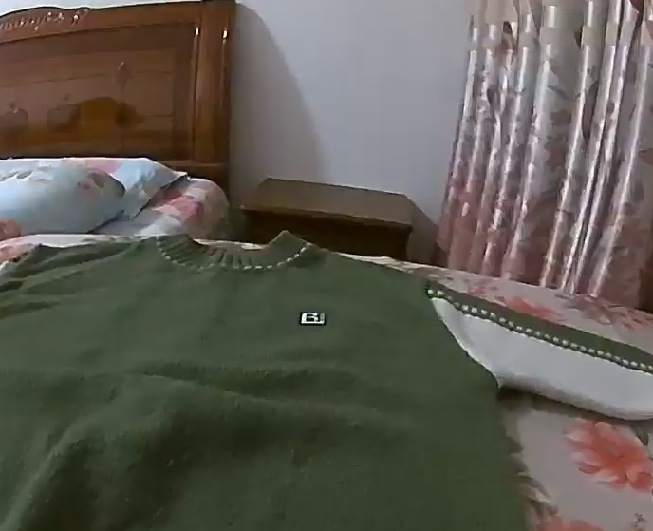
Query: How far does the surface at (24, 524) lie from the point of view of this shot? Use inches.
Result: roughly 8.1 inches
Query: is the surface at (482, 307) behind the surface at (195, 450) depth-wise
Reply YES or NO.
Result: YES
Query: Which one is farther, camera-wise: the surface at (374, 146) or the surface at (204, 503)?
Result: the surface at (374, 146)
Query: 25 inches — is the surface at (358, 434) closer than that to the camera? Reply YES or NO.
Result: YES
